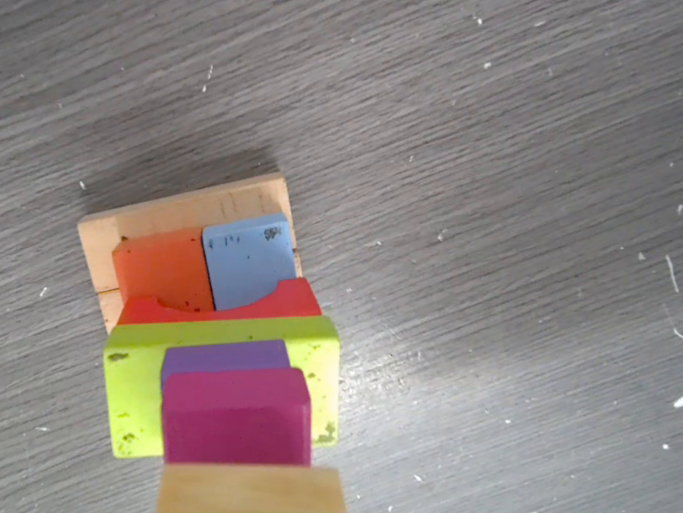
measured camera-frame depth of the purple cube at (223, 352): 12.1 centimetres.
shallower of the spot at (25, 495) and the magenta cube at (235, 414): The magenta cube at (235, 414).
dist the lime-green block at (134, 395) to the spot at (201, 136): 9.4 centimetres.
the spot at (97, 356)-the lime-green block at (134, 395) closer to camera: The lime-green block at (134, 395).
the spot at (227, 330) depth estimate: 13.3 centimetres.
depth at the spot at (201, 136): 18.4 centimetres.
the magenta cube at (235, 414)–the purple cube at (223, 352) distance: 2.2 centimetres.
